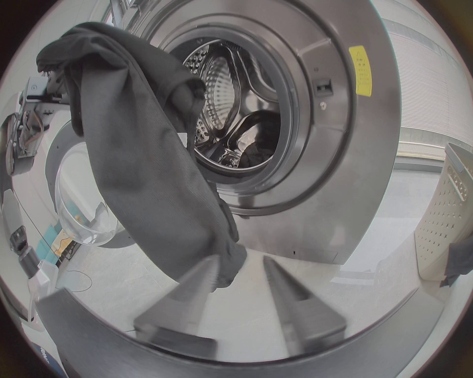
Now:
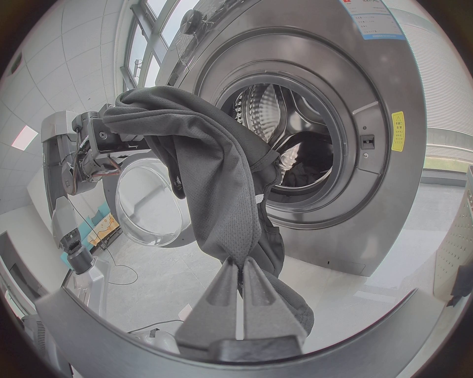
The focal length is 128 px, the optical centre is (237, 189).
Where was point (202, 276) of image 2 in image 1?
[161, 279]
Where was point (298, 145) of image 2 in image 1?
[255, 127]
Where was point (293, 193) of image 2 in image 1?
[245, 174]
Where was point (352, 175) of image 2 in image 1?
[308, 136]
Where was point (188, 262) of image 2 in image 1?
[147, 265]
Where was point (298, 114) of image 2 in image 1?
[254, 93]
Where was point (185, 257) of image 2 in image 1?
[144, 259]
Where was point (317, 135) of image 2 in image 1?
[274, 114]
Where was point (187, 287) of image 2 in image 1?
[147, 292]
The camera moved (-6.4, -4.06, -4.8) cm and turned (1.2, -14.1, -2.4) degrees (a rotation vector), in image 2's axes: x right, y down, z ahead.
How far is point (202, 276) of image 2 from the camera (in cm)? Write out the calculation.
Match in image 1: (161, 279)
Lens distortion: too large to triangulate
Depth by eye ≈ 57.6 cm
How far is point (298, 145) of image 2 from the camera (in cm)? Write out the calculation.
Match in image 1: (255, 127)
Lens distortion: too large to triangulate
Depth by eye ≈ 48.0 cm
